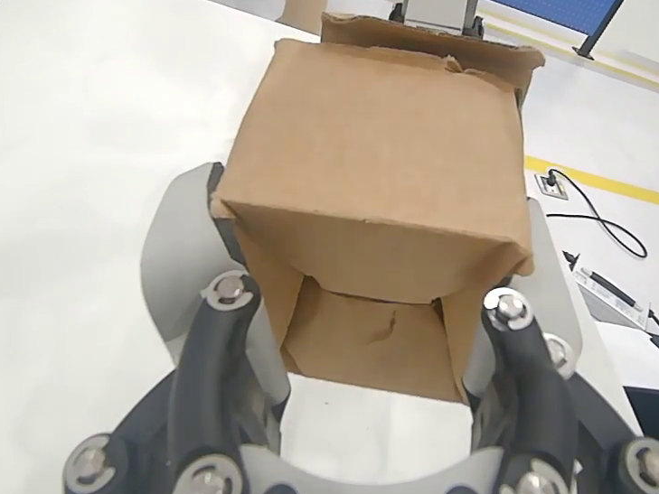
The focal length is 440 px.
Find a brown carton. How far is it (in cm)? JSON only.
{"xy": [370, 190], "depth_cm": 10.5}
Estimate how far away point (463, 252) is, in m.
0.11
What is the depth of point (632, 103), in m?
2.77
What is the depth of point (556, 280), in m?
0.10
